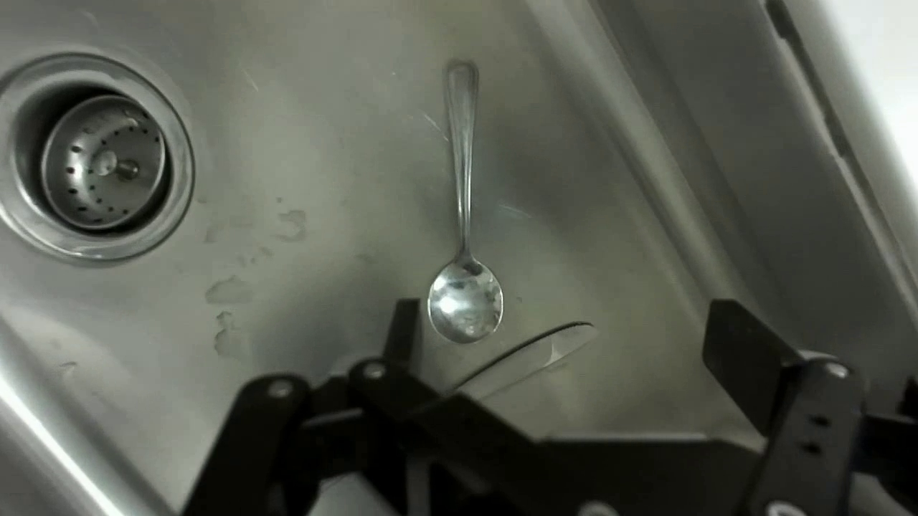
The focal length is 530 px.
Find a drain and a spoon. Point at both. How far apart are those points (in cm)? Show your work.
Drain: pixel (103, 162), depth ≈ 30.1 cm
Spoon: pixel (467, 296), depth ≈ 31.3 cm
Gap in the image plane ≈ 22.2 cm
Depth gap = 31.3 - 30.1 = 1.2 cm
Straight-line distance = sqrt(gap in the image plane^2 + depth gap^2) = sqrt(22.2^2 + 1.2^2) = 22.2 cm
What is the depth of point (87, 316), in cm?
31.5
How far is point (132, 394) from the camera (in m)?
0.322
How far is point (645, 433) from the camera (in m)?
0.331
